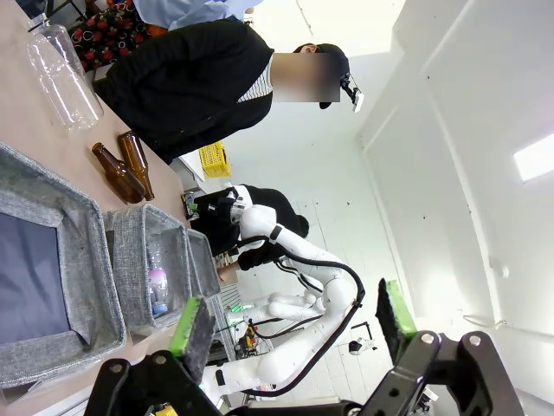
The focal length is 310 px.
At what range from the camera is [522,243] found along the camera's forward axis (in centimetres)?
154.1

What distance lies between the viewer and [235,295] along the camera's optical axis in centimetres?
273.3

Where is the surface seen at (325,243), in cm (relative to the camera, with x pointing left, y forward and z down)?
(-59.1, 377.8, 36.4)

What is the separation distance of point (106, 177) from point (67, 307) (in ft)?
1.09

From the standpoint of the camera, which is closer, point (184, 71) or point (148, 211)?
point (148, 211)

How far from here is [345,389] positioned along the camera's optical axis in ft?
10.28

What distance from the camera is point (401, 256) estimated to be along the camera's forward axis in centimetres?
348.6

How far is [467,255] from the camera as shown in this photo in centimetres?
218.2

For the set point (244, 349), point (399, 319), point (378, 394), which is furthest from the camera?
point (244, 349)

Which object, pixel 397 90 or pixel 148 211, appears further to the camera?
pixel 397 90

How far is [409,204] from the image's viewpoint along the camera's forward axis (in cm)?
302.9

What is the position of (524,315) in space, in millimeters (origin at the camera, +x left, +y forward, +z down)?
(-1667, 1570, 687)

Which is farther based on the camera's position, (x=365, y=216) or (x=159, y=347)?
(x=365, y=216)

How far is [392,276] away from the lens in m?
3.60

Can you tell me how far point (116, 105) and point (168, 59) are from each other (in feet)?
0.71

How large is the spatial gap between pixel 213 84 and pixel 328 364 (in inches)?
125.49

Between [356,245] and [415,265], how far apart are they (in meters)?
0.81

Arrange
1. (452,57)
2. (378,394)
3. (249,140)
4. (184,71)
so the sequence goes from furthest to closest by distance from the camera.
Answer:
(249,140)
(452,57)
(184,71)
(378,394)

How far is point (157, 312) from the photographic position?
655 mm

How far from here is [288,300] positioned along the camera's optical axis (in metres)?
2.20

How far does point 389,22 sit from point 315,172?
2.16 m

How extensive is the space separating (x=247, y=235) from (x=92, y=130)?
668mm

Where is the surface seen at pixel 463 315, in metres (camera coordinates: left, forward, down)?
(-1.652, 2.345, 0.911)
